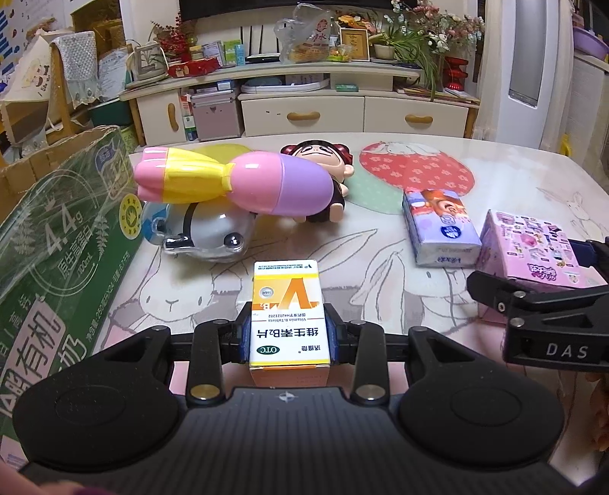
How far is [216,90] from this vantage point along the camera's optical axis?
1015 mm

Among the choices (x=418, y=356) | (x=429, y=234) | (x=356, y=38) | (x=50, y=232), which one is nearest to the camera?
(x=418, y=356)

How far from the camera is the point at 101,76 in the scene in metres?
1.09

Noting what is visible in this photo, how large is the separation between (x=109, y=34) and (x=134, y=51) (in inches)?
15.57

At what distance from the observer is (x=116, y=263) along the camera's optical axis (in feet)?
0.60

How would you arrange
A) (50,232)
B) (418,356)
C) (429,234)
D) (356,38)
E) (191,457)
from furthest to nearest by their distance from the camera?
(356,38), (429,234), (50,232), (418,356), (191,457)

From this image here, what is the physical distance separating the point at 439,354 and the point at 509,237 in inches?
5.08

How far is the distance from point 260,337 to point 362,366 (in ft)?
0.17

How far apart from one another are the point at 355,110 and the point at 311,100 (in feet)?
0.60

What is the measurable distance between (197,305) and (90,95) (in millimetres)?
1521

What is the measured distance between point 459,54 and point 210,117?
1.20 meters

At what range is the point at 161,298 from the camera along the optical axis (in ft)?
0.58

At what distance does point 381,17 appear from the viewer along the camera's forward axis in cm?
97.6

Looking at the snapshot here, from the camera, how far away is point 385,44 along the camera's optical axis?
96.8 centimetres

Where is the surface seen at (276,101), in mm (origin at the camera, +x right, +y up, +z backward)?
(-67, 593, -1063)

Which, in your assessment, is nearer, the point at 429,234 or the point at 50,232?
the point at 50,232

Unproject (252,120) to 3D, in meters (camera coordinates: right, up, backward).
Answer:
(-0.167, 0.539, -1.125)

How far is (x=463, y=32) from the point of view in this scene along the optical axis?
2.680 feet

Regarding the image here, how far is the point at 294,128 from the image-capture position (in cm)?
114.8

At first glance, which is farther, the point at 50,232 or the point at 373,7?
the point at 373,7

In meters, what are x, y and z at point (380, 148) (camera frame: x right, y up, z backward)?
(0.111, 0.124, -0.334)

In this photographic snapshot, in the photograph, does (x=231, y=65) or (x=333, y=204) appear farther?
(x=231, y=65)

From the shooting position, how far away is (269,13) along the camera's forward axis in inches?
40.62
